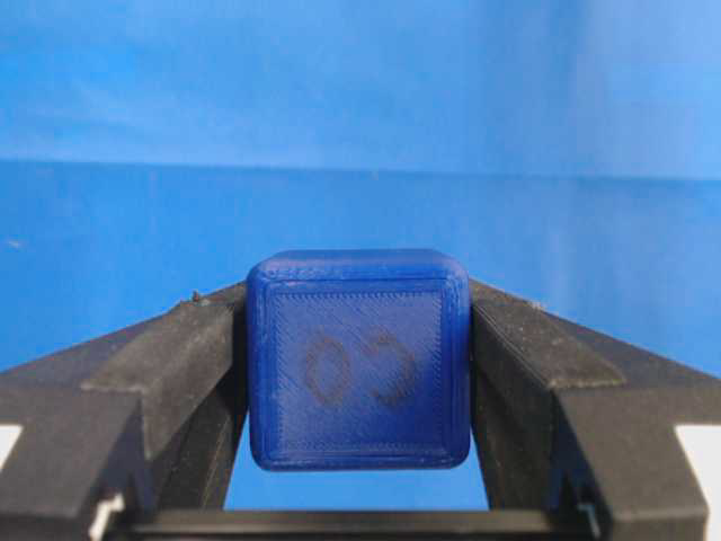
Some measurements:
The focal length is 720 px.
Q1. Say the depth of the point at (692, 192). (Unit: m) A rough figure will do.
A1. About 0.36 m.

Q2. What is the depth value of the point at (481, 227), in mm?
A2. About 357 mm.

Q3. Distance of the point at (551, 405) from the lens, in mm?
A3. About 94 mm.

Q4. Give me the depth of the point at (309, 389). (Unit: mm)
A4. About 127 mm.

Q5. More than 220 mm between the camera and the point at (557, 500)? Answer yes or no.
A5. No.

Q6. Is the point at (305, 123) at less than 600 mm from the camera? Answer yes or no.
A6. Yes.

